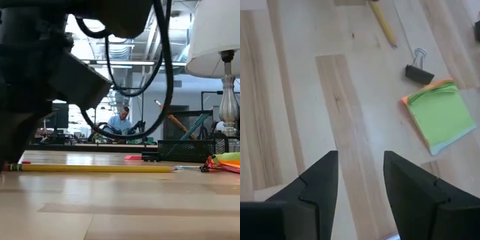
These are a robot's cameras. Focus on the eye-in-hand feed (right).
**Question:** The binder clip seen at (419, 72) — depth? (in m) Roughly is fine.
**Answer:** ~0.28 m

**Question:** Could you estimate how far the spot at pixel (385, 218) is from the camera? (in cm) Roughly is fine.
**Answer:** ~22 cm

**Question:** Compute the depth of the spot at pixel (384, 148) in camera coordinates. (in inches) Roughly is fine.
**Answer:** ~10 in

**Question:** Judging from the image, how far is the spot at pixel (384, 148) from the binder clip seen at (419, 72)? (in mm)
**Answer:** ~107 mm

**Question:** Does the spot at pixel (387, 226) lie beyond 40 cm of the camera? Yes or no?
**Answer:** No

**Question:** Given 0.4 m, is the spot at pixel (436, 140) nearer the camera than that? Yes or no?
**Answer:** Yes

